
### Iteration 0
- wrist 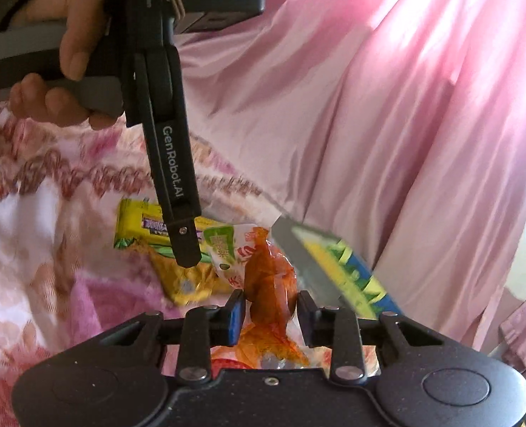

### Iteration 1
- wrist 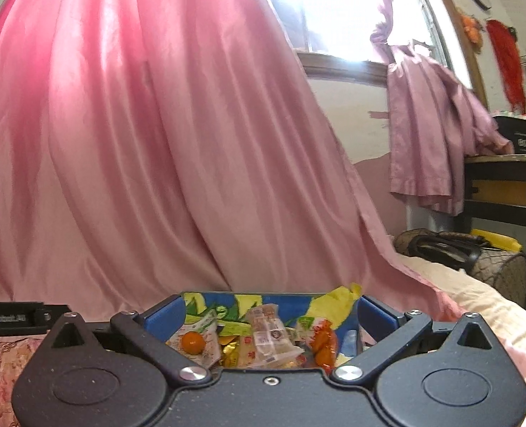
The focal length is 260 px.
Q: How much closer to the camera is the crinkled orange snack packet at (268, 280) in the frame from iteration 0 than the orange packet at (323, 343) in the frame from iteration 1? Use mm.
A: 154 mm
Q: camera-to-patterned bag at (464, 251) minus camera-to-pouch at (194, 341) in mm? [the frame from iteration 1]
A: 91 mm
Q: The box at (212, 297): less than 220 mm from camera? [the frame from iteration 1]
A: no
